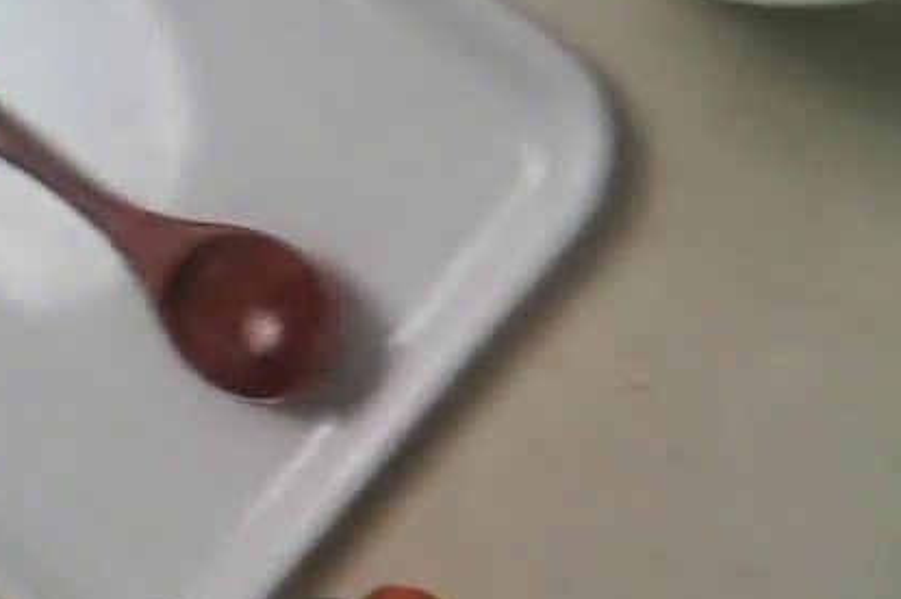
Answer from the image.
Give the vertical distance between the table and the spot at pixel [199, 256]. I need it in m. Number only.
0.019

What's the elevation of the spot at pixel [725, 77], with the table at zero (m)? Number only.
0.000

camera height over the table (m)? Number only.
0.269

